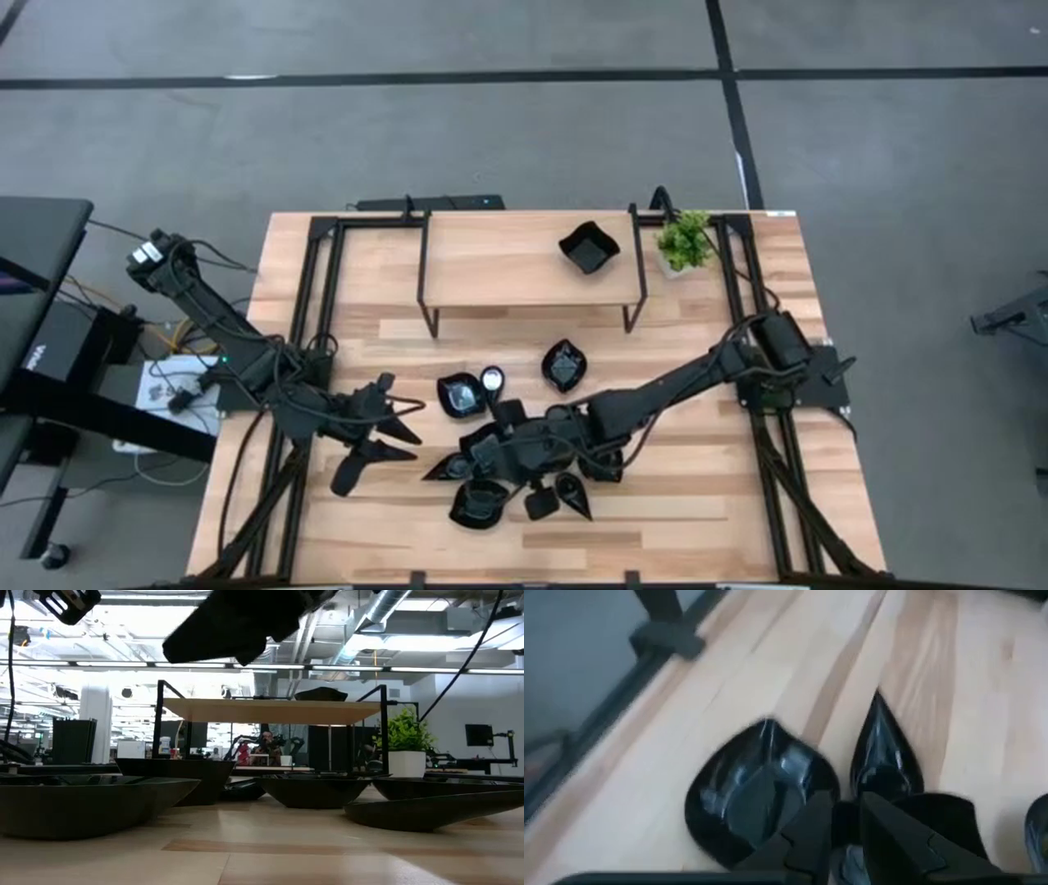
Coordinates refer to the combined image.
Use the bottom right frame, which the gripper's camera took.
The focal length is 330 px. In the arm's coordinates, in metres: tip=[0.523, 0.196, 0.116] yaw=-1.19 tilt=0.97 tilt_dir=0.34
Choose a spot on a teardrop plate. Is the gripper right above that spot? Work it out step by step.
Teardrop plate: pixel (880, 757)
Going straight down, the gripper lands at: (821, 881)
Offset right in the picture ≈ 0.039 m
Offset up in the picture ≈ 0.077 m
Picture right, in the arm's axes = (cos(yaw), sin(yaw)) = (cos(-1.19), sin(-1.19)) = (0.372, -0.928)
Picture up, in the arm's axes = (-sin(yaw), cos(yaw)) = (0.928, 0.372)
Move = offset right * picture right + offset up * picture up = 0.039 * (0.372, -0.928) + 0.077 * (0.928, 0.372) = (0.086, -0.008) m
Goal = tip + move = (0.523, 0.196) + (0.086, -0.008) = (0.609, 0.188) m
Distance to move = sqrt(0.086^2 + (-0.008)^2) = 0.086 m
Lined up (within 0.02 m)? 0.086 >= 0.02, so no
